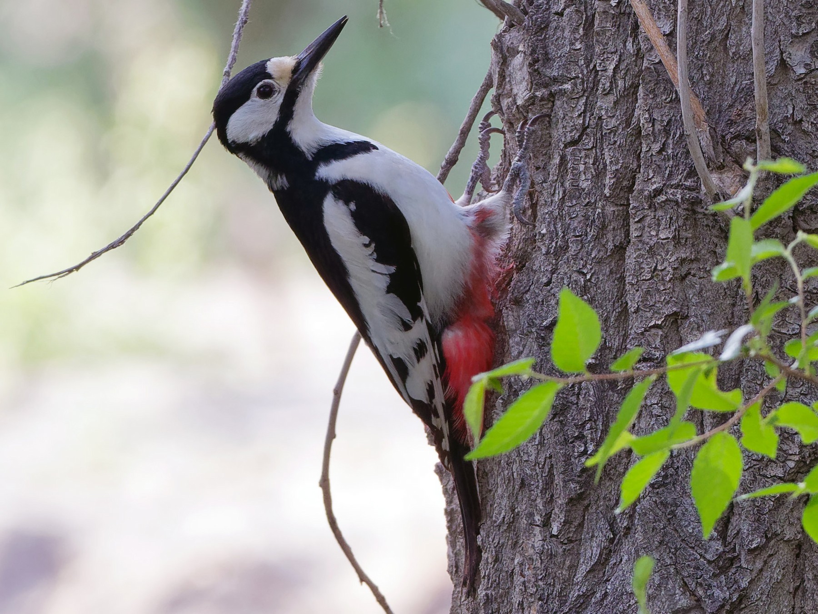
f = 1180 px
Q: check: width of the woodpecker < 20cm? Format: JSON
A: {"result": true}
Q: what length is the woodpecker
Give it in centimetres. Format: JSON
A: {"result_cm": 21.5}
